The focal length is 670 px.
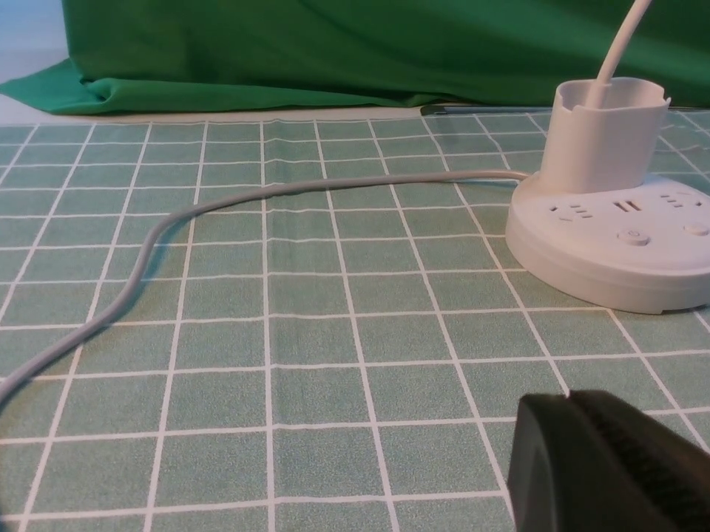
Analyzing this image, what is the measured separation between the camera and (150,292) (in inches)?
15.03

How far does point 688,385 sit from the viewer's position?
340 mm

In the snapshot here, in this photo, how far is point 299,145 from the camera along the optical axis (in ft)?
1.81

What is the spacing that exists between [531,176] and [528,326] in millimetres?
131

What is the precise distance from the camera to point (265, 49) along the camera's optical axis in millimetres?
590

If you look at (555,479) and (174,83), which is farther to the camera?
(174,83)

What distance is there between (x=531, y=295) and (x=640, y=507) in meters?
0.32

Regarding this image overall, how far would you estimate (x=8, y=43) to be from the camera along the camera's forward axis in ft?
2.47

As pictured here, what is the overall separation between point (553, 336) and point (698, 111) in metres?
0.39

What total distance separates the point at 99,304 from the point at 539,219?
0.26m

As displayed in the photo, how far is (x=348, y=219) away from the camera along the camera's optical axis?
1.509 feet

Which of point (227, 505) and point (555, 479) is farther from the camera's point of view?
point (227, 505)

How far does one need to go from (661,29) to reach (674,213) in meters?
0.28

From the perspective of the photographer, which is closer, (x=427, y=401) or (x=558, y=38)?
(x=427, y=401)

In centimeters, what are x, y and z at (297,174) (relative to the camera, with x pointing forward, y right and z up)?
(51.3, -4.4, 7.1)

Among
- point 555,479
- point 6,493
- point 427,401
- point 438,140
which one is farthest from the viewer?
point 438,140

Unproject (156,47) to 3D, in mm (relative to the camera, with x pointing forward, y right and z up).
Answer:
(568, -170, 188)

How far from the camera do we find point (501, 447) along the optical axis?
0.988 ft

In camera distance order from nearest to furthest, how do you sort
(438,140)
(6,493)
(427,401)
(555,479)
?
1. (555,479)
2. (6,493)
3. (427,401)
4. (438,140)

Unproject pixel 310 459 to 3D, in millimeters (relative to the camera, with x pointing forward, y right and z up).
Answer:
(289, -20, -85)

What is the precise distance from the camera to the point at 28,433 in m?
0.29

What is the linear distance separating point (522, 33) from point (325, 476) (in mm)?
462

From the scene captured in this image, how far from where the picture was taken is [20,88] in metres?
0.62
